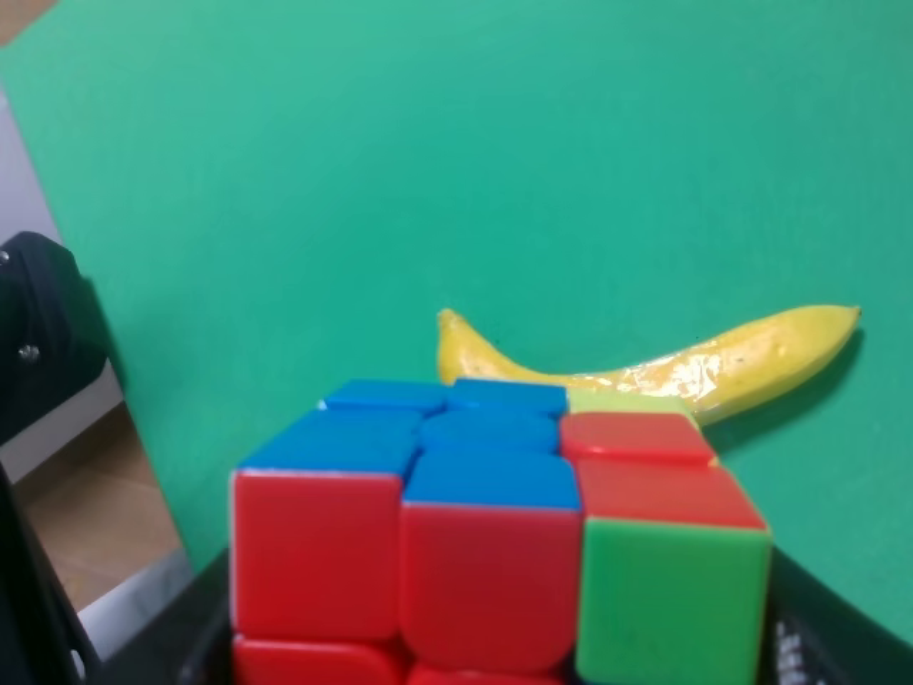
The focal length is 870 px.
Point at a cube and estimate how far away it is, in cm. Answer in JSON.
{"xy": [490, 552], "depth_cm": 9.0}
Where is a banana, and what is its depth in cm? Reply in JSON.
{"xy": [759, 360], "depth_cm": 31.9}
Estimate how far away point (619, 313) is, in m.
0.367
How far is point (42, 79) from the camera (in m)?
0.495
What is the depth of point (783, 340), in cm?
32.0
